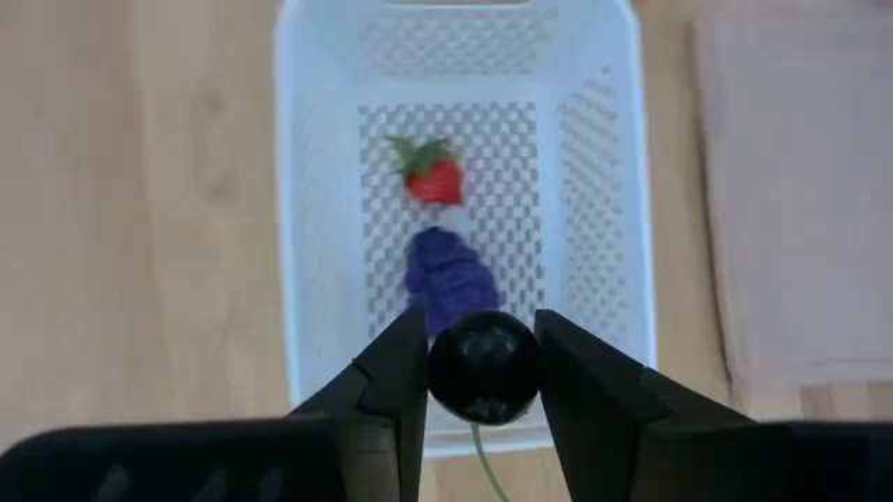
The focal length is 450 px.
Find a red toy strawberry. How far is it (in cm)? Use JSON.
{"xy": [433, 175], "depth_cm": 23.8}
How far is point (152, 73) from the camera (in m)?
0.259
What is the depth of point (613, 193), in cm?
21.1
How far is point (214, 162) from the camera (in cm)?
26.1
